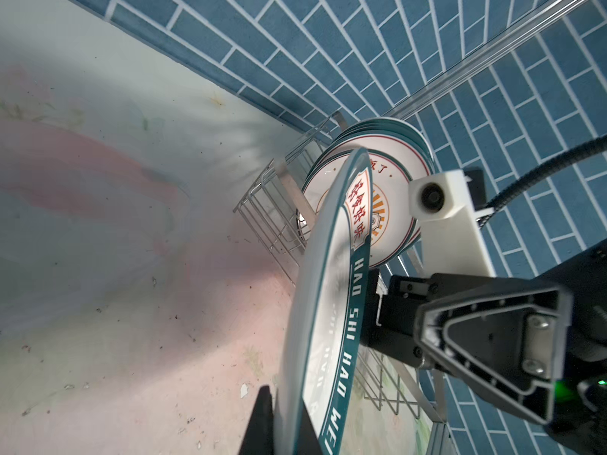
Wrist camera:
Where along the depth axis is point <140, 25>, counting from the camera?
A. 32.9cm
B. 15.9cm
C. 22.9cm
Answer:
A
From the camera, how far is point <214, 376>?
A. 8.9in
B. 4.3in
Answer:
A
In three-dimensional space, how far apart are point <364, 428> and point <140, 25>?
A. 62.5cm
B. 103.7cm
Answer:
A
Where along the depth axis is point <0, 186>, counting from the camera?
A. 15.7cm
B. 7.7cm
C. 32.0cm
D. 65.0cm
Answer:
A
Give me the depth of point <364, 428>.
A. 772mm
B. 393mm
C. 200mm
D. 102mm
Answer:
B
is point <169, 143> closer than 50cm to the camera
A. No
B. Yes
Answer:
B
